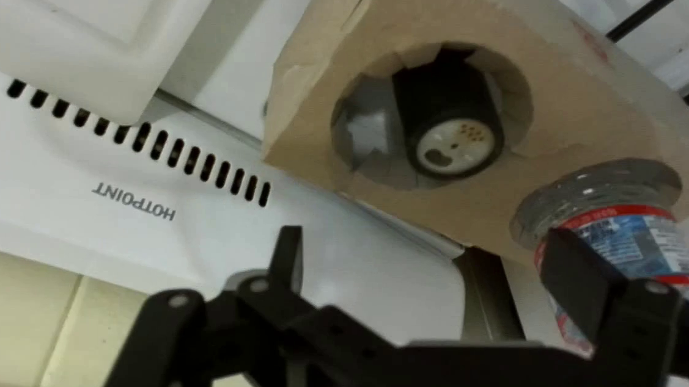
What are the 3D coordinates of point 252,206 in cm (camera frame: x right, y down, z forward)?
(-6.2, 0.8, 30.2)

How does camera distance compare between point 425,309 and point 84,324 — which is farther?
point 425,309

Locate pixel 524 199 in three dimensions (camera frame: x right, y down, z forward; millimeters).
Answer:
(90, 3, 227)

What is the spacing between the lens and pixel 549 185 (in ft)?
0.716

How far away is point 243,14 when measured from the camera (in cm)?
24.9

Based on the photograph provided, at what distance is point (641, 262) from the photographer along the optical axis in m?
0.183

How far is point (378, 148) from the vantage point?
21.6 centimetres

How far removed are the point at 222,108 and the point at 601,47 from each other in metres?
0.218

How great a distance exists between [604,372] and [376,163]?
0.485 ft

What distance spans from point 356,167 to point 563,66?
9.3 centimetres

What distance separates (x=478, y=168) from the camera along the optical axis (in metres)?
0.181

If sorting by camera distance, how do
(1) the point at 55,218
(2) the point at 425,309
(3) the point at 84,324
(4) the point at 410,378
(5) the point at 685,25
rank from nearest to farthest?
(4) the point at 410,378 → (1) the point at 55,218 → (3) the point at 84,324 → (5) the point at 685,25 → (2) the point at 425,309

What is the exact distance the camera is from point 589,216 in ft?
0.668

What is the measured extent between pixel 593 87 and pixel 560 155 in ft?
0.119

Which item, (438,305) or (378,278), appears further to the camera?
(438,305)

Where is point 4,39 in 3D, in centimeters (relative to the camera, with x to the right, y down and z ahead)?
(-16.4, -7.5, 21.5)

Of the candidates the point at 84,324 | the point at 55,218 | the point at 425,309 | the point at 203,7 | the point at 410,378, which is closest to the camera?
the point at 410,378

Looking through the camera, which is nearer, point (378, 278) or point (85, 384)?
point (85, 384)

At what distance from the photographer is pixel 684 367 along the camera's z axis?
11.6cm

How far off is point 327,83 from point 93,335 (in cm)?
21.1

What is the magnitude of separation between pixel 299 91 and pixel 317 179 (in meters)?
0.043

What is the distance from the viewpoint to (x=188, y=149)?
0.284m

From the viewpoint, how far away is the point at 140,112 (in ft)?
0.819
